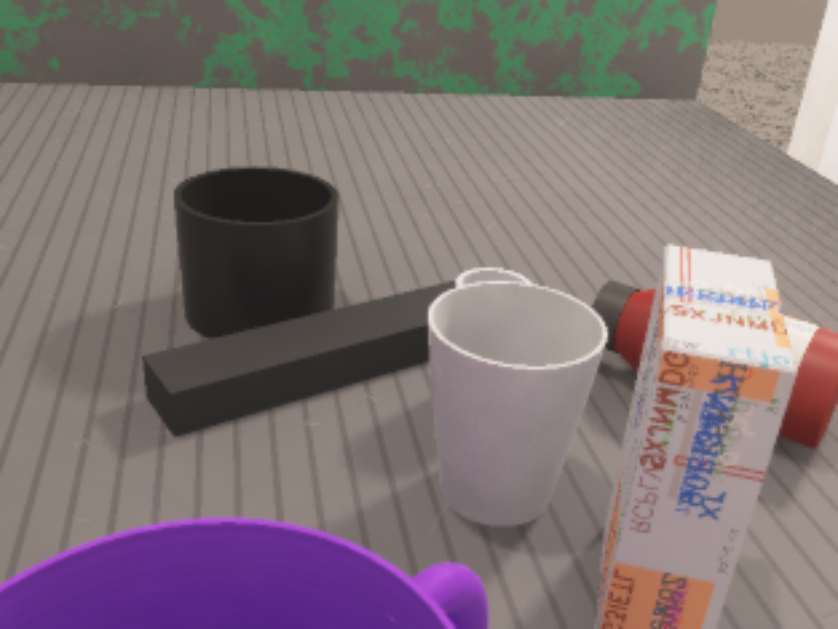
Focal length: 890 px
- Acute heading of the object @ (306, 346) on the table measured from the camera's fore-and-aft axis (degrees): 54 degrees
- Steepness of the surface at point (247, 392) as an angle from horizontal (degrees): 90 degrees
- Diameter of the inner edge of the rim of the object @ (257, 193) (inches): 2.6 inches
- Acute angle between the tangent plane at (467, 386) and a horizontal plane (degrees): 83 degrees
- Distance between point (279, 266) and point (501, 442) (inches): 5.7 inches
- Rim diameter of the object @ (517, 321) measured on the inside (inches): 2.2 inches
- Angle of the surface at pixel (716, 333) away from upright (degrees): 90 degrees
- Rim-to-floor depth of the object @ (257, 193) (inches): 2.2 inches
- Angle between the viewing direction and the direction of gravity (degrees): 62 degrees
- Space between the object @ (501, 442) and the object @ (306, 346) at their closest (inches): 2.4 inches
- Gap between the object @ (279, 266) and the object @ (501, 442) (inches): 3.8 inches
